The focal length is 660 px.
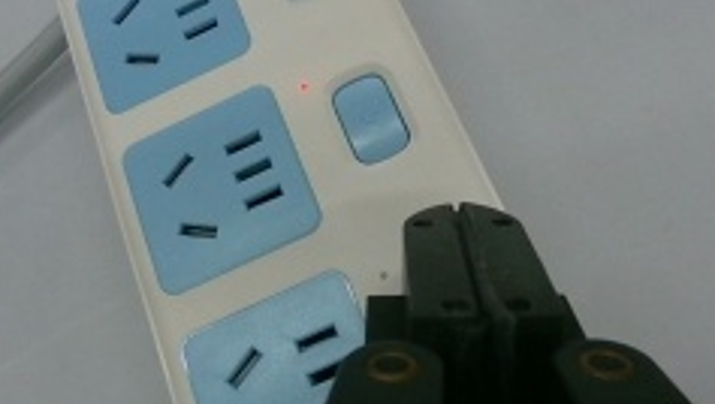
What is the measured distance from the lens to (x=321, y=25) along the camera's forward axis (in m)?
0.138

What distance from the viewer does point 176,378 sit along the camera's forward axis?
0.122 meters

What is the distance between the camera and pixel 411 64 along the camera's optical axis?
13.1 cm

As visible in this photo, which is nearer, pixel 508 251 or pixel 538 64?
pixel 508 251

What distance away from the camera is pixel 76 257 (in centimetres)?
16.9

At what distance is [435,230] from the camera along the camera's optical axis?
0.094m

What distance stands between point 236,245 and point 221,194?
1.1 cm

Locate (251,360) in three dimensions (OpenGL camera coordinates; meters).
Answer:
(-0.019, -0.029, -0.120)

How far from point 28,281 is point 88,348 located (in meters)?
0.025

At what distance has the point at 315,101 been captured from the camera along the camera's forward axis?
0.436ft

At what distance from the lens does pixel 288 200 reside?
0.419ft

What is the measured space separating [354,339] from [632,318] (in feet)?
0.199

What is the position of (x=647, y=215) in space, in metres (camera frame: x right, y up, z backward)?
(0.063, -0.003, -0.139)

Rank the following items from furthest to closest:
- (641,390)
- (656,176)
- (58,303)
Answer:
(58,303)
(656,176)
(641,390)

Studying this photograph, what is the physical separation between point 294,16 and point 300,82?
0.016 m

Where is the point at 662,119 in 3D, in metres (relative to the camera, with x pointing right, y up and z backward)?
(0.069, 0.019, -0.144)

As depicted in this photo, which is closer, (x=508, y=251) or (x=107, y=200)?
(x=508, y=251)

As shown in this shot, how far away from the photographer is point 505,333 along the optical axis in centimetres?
7.5

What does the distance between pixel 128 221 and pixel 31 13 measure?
98 mm

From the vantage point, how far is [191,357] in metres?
0.123

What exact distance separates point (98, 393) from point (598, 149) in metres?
0.129

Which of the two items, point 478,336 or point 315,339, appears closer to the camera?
point 478,336

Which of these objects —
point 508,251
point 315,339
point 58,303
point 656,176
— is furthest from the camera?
point 58,303
